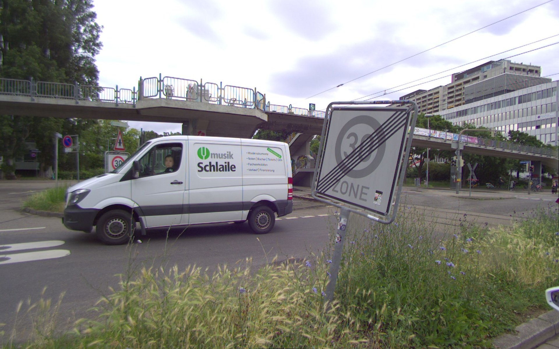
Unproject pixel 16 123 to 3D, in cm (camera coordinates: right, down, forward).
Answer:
(-3086, -599, 3335)

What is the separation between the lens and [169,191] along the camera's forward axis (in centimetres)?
626

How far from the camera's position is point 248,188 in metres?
7.11

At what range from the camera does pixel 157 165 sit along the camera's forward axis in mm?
6165

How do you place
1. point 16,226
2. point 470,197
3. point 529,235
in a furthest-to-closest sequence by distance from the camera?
point 470,197 > point 16,226 > point 529,235

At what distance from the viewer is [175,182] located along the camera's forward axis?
20.8 feet

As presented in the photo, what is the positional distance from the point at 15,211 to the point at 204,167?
837 cm

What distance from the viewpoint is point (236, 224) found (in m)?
8.37

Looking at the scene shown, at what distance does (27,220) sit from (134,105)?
585cm

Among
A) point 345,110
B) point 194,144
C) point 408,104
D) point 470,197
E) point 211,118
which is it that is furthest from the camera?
point 470,197

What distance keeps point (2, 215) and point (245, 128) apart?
10557mm

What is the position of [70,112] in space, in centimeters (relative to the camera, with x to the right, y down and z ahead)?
(-1387, -409, 1887)

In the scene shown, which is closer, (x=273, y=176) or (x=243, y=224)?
(x=273, y=176)

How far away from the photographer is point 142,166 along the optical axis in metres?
6.04

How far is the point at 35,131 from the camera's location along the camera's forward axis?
39.1 metres

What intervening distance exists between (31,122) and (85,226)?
4163cm

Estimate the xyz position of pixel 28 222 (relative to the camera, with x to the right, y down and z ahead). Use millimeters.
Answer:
(-6933, 1212, 7838)

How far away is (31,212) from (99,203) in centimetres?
697

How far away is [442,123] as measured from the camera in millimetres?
58552

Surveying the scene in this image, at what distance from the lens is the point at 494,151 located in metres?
40.9

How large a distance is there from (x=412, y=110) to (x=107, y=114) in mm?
22148

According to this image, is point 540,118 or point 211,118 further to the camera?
point 540,118

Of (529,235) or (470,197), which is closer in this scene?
(529,235)
